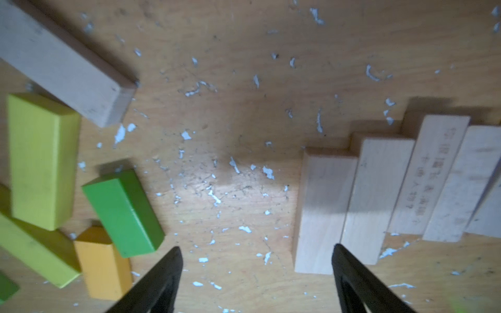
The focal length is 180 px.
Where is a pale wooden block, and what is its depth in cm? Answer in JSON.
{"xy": [329, 165], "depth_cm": 10.6}
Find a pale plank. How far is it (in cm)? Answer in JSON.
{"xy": [101, 87], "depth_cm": 9.6}
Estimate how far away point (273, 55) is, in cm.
9.8
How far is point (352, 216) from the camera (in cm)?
11.6
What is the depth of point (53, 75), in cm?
9.6
